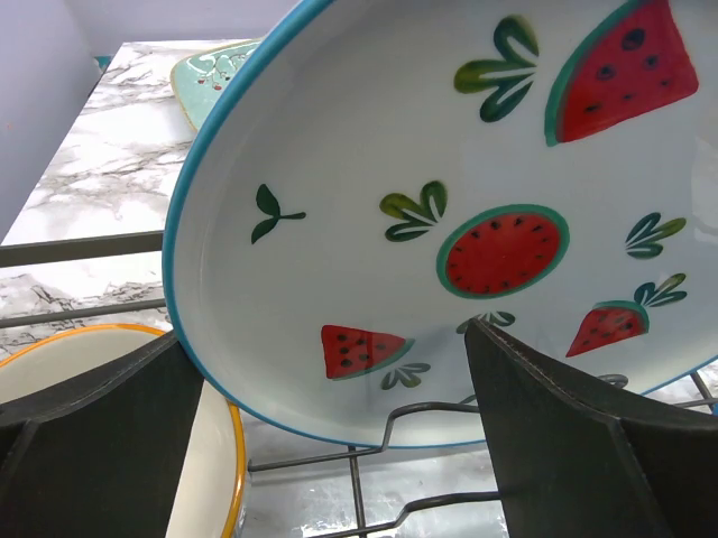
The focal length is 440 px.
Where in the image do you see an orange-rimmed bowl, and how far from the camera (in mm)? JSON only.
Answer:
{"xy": [209, 457], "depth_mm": 144}

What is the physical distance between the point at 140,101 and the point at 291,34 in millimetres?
388

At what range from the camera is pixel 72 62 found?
1.447ft

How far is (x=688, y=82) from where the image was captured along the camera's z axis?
10.8 cm

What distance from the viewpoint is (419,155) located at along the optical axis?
0.365ft

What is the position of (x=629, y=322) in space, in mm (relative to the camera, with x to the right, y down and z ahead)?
(107, 19, 173)

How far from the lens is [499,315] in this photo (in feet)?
0.53

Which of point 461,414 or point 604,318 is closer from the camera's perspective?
point 604,318

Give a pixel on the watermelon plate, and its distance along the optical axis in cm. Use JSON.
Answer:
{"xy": [449, 214], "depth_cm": 12.5}

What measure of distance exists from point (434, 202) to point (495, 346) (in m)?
0.04

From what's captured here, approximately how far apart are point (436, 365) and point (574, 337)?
0.186 feet

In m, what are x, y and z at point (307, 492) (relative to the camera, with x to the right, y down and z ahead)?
(-0.024, 0.096, 0.192)

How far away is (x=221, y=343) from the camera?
136mm

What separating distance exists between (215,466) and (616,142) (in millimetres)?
155

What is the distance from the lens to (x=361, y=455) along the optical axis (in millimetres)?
203

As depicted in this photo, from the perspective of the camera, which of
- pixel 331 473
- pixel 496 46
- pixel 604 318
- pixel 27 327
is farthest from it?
pixel 27 327

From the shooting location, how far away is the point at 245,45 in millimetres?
411

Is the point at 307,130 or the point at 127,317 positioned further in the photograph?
the point at 127,317

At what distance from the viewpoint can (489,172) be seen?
0.12m
